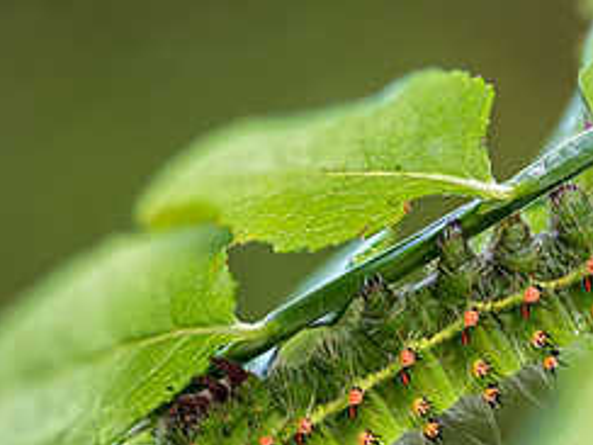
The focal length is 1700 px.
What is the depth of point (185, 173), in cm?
12.6
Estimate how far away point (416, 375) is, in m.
0.187
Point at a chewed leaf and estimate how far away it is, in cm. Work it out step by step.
Pixel: (331, 164)
Edge pixels: (137, 212), (487, 125)
Size in the image = √((487 − 137)² + (212 − 125)²) = 361 px
True size ≈ 2.9 cm
Depth = focal length × true size ÷ size in the image = 1700 × 2.9 ÷ 361 = 13.7 cm
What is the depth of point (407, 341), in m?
0.185
